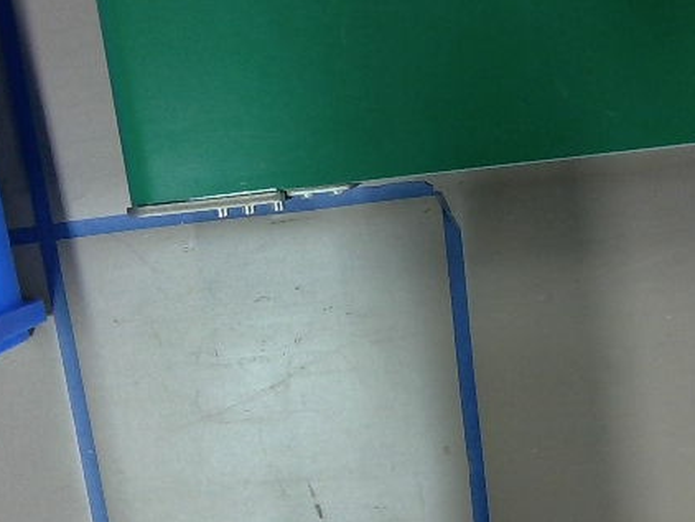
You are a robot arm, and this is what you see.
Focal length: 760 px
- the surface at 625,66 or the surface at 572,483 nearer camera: surface at 625,66
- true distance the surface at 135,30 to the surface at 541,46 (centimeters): 19.5
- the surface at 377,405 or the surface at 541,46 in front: surface at 541,46
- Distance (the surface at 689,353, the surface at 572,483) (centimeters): 10.8
